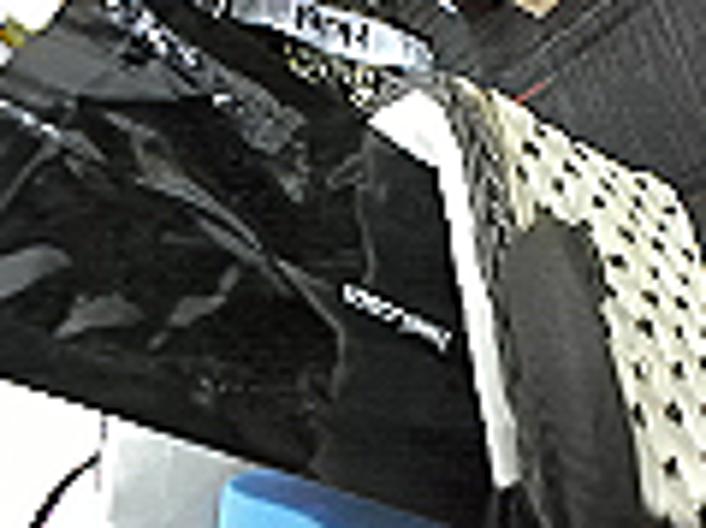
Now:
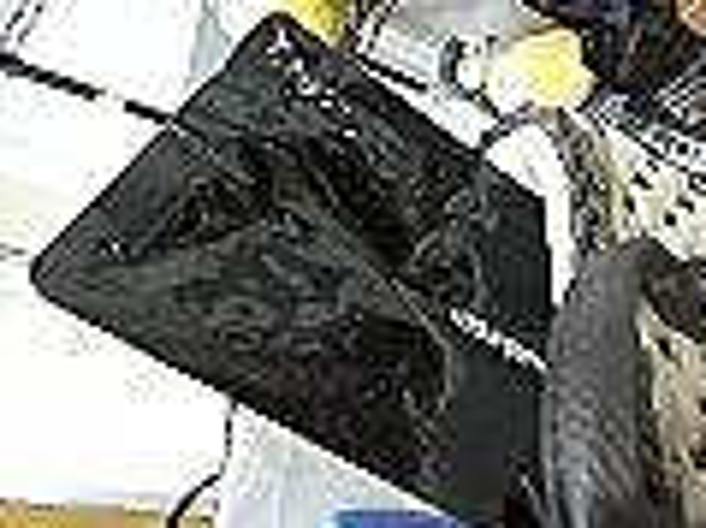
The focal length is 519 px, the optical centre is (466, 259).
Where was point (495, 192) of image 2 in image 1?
moved
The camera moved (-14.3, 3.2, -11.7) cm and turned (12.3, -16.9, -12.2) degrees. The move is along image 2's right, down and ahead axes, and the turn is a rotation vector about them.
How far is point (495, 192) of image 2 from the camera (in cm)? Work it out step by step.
Match in image 1: it moved, so can't triangulate
Depth: about 24.5 cm
